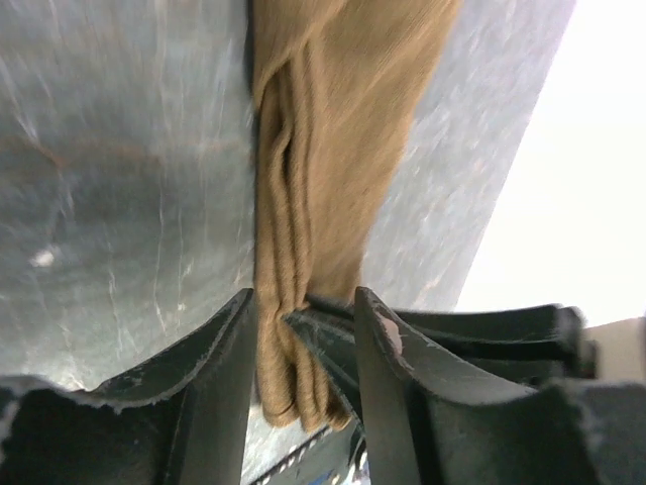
Prompt: Distance of the surface at (427, 313) from the lens in metres?
Response: 0.207 m

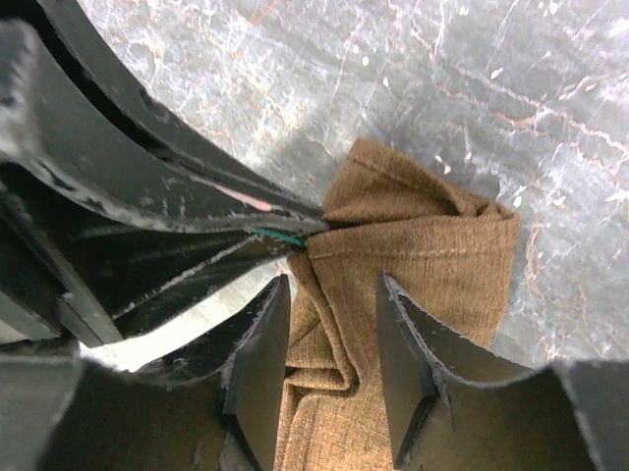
Prompt: Distance of the surface at (480, 126) from the lens in metres?
Response: 0.173 m

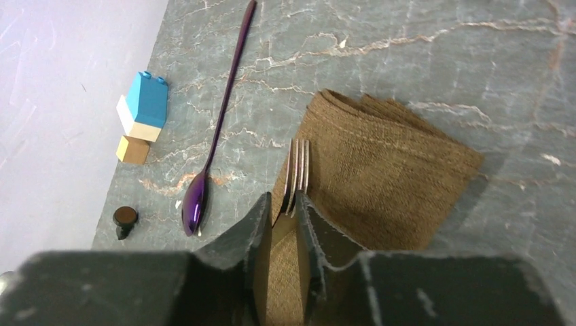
Prompt: Distance of the surface at (310, 109) from the lens in metres?
Response: 0.150 m

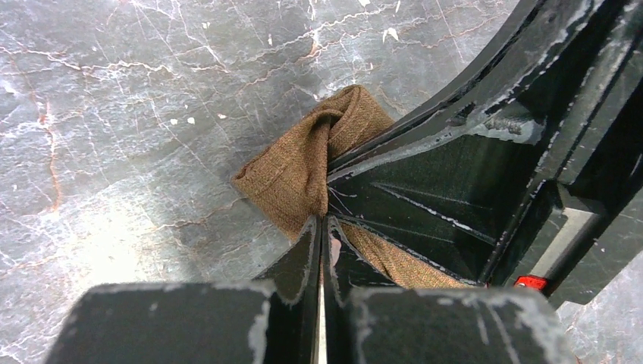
Prompt: Distance of the surface at (503, 265) from the lens in metres?
Response: 0.106 m

